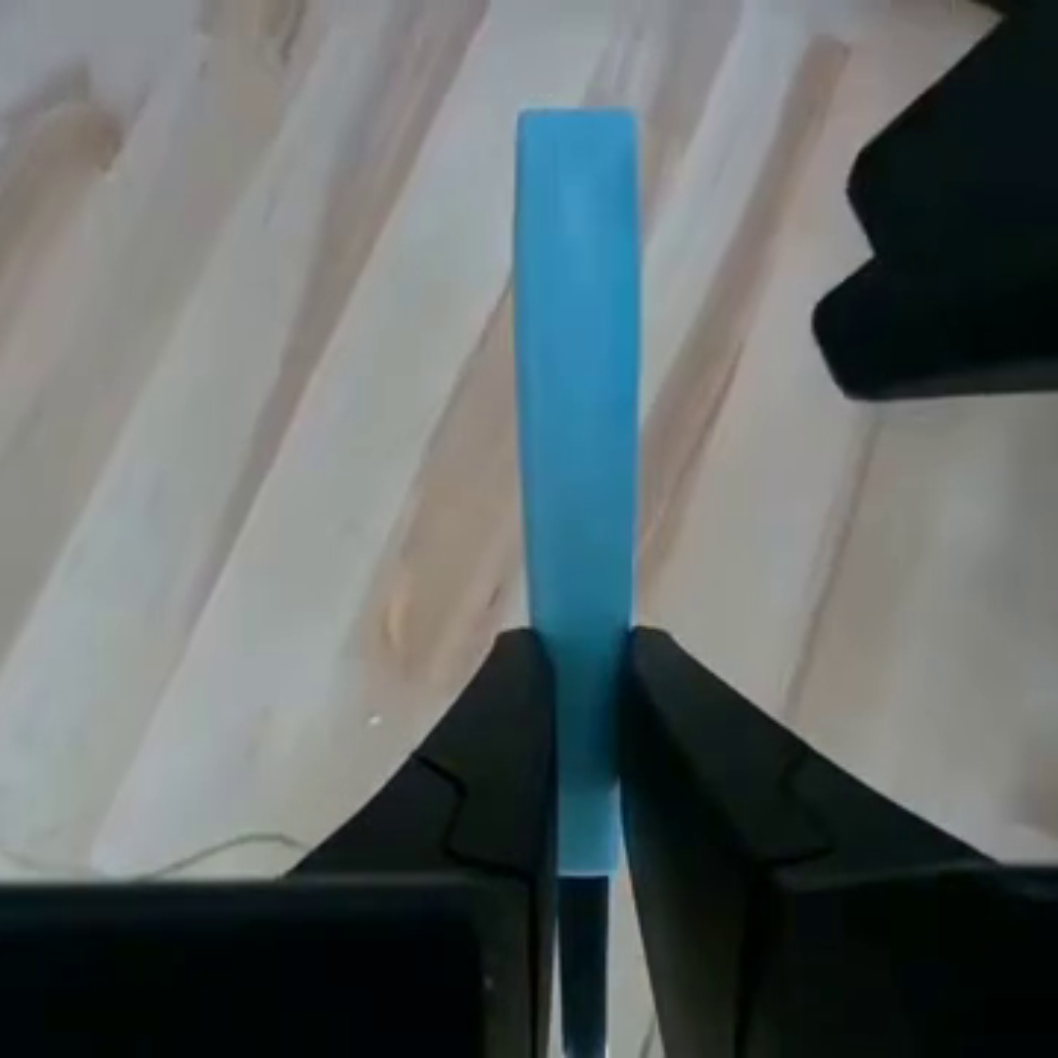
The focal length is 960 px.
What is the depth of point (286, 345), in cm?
31.5
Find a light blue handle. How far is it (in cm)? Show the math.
Position in the image: (577, 166)
Edge pixels: (577, 113), (577, 874)
Size in pixels = 874 − 113 = 761 px
True size ≈ 8.3 cm
Depth = focal length × true size / size in pixels = 960 × 8.3 / 761 = 10.5 cm
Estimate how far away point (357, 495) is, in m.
0.31
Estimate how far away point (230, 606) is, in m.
0.30
